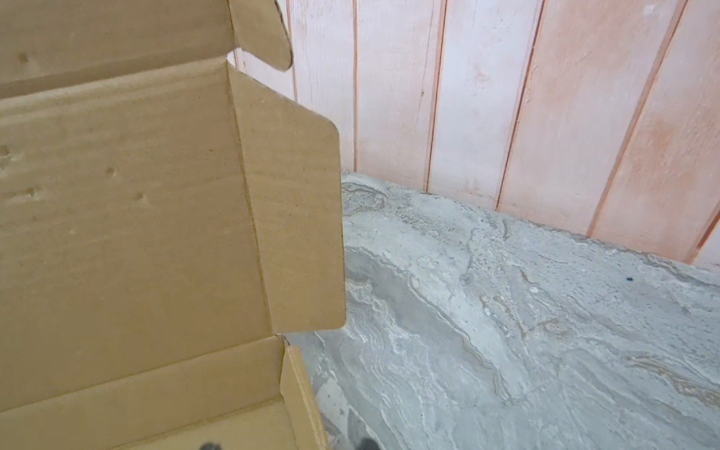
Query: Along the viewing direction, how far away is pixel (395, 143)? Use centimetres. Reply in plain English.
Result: It's 43.2 cm away.
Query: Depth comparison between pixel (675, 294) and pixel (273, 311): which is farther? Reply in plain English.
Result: Looks like pixel (675, 294).
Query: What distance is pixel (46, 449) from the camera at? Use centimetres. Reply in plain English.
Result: Close to 22.9 cm.
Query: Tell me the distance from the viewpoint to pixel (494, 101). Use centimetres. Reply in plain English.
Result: About 37.0 cm.
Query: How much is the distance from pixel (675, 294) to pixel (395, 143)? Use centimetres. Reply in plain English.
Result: Best guess: 23.4 cm.
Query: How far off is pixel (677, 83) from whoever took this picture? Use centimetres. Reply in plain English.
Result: Maybe 31.5 cm.
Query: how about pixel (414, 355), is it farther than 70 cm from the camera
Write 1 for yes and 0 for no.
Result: 0
